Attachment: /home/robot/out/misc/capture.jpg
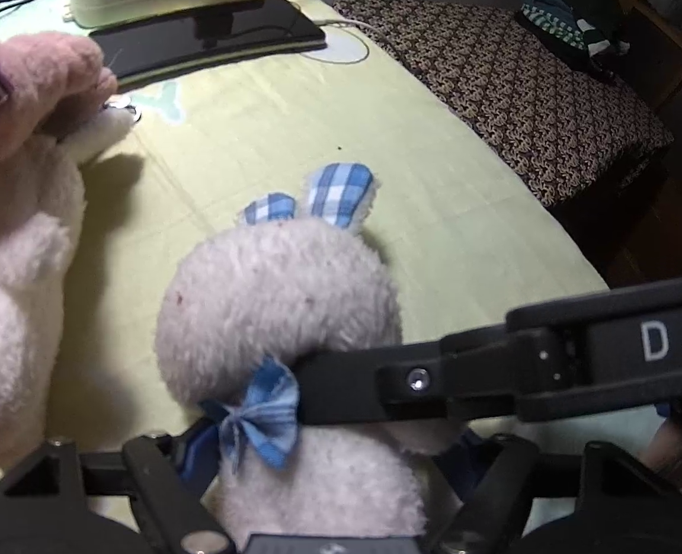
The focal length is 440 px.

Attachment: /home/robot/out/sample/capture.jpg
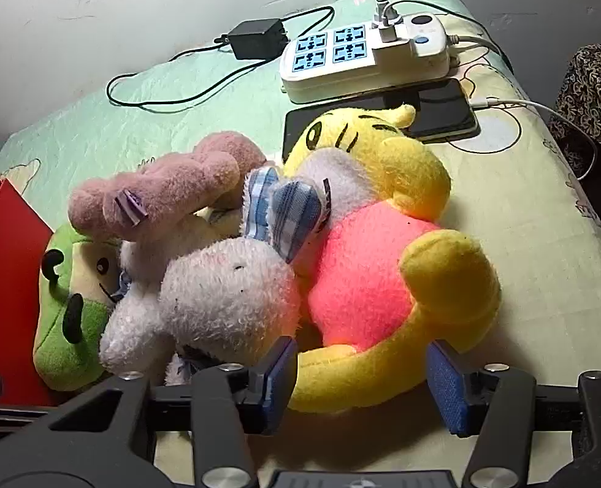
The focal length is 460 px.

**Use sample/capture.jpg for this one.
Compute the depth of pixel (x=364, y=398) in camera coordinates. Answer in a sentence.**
Its depth is about 8.5 inches.

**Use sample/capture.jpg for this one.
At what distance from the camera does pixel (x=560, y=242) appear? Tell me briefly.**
Roughly 10.5 inches from the viewpoint.

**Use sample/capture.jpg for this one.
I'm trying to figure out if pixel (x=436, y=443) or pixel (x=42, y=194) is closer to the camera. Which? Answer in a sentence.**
Pixel (x=436, y=443) is in front.

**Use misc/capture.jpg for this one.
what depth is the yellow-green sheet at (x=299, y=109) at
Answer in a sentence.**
That's 10.2 inches.

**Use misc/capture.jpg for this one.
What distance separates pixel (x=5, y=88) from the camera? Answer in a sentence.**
It's 3.3 inches away.

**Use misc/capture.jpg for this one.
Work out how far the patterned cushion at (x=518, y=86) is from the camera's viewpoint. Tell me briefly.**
Depth: 24.9 inches.

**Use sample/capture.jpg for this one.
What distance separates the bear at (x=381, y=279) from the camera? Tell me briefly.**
Close to 8.3 inches.

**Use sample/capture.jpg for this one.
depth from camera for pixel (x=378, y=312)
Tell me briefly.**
Depth: 8.3 inches.

